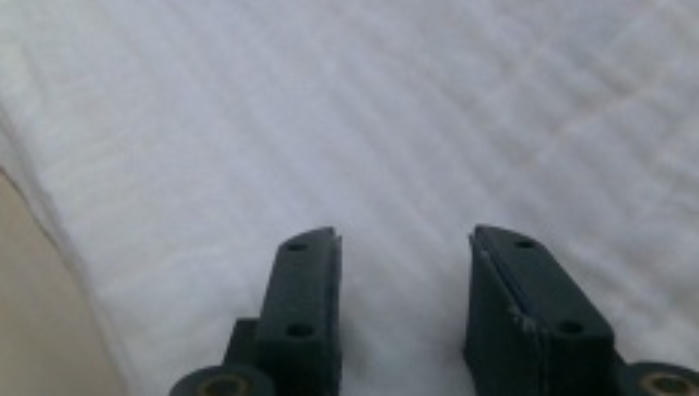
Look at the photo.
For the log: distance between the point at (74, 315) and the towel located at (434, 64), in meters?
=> 0.082
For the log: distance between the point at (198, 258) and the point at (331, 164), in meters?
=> 0.029
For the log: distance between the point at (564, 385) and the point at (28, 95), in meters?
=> 0.113
